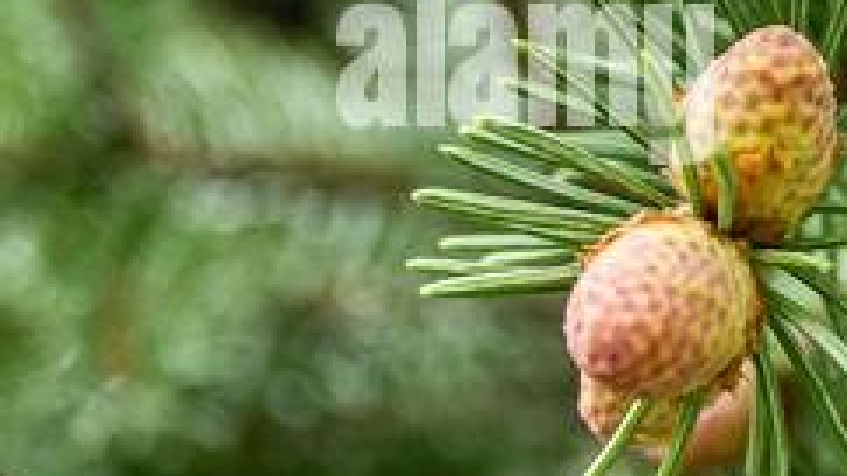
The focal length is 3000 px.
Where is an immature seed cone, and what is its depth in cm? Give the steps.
Position in the image: (764, 131)
Edges: (761, 239), (768, 29)
Size in pixels = sqrt((768 - 761)^2 + (239 - 29)^2) = 210 px
Real size: about 1.7 cm
Depth = focal length * real size / size in pixels = 3000 * 1.7 / 210 = 24.3 cm
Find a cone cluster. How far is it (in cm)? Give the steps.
Position in the image: (705, 271)
Edges: (635, 442), (796, 33)
Size in pixels = sqrt((796 - 635)^2 + (442 - 33)^2) = 440 px
Real size: about 3.5 cm
Depth = focal length * real size / size in pixels = 3000 * 3.5 / 440 = 23.9 cm
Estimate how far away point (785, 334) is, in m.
0.25
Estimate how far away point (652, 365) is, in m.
0.23
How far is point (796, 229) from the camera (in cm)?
24.9
